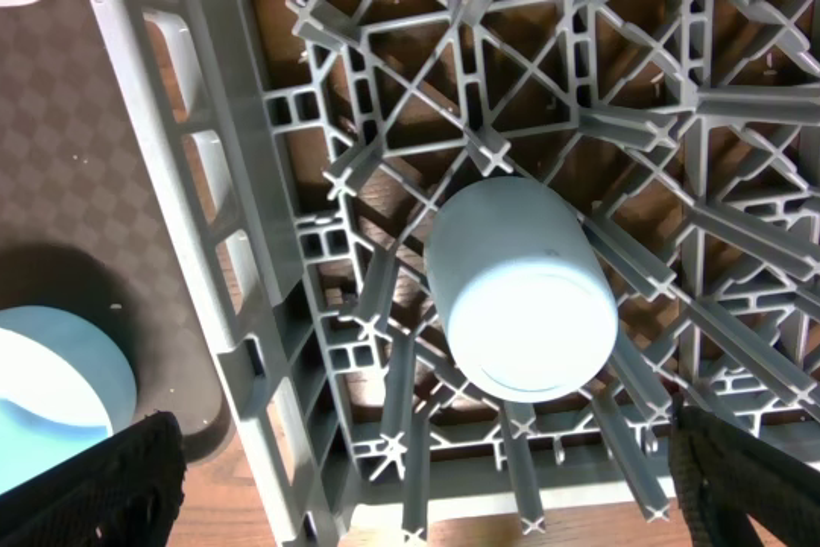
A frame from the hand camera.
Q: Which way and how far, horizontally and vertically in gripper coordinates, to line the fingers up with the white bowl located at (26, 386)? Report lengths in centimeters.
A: 24.3 centimeters to the left / 12.0 centimeters down
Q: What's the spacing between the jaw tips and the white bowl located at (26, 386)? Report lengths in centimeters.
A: 32.1 centimeters
